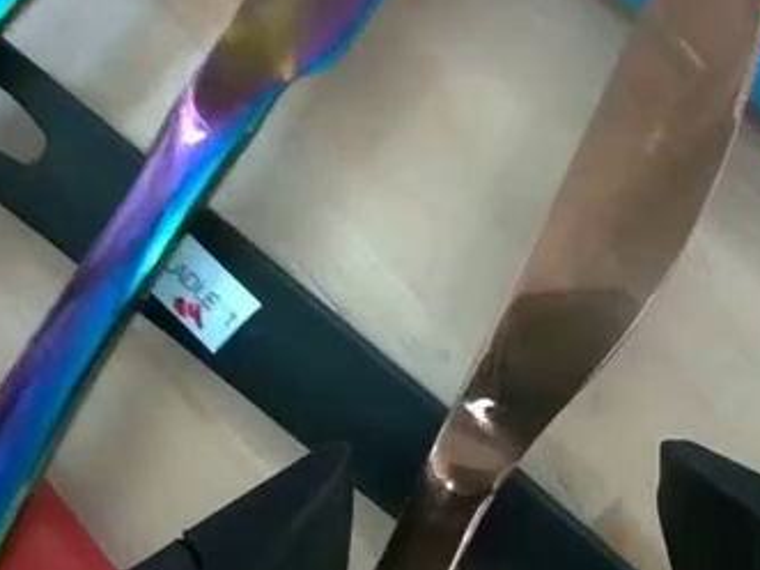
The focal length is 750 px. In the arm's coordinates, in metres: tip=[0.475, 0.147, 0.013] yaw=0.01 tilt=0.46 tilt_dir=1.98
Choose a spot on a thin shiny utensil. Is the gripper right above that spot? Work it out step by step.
Thin shiny utensil: at (664, 127)
Going straight down, the gripper lands at: (531, 480)
Error right in the image ≈ 0.019 m
Error up in the image ≈ 0.049 m
Image right, in the arm's axes = (cos(yaw), sin(yaw)) = (cos(0.01), sin(0.01)) = (1.000, 0.010)
Image up, in the arm's axes = (-sin(yaw), cos(yaw)) = (-0.010, 1.000)
Move = error right * image right + error up * image up = 0.019 * (1.000, 0.010) + 0.049 * (-0.010, 1.000) = (0.019, 0.049) m
Target = tip + move = (0.475, 0.147) + (0.019, 0.049) = (0.494, 0.196) m
Length of the move = sqrt(0.019^2 + 0.049^2) = 0.053 m
Lined up (within 0.02 m)? 0.053 >= 0.02, so no
